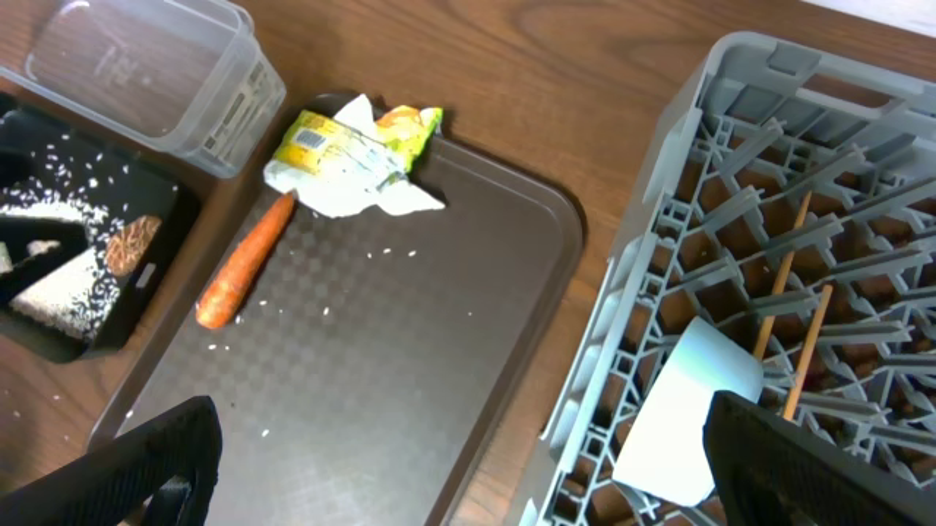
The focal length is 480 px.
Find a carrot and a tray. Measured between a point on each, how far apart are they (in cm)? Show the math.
Carrot: pixel (225, 292), depth ≈ 40.0 cm
Tray: pixel (359, 373), depth ≈ 40.1 cm
Offset in the image plane ≈ 13.2 cm
Depth offset = 40.1 - 40.0 = 0.1 cm
Total distance = sqrt(offset in the image plane^2 + depth offset^2) = sqrt(13.2^2 + 0.1^2) = 13.2 cm
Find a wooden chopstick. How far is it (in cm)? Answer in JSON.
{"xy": [827, 290], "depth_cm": 35.9}
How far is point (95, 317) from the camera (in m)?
0.432
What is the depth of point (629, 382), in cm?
36.9
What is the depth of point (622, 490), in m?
0.355
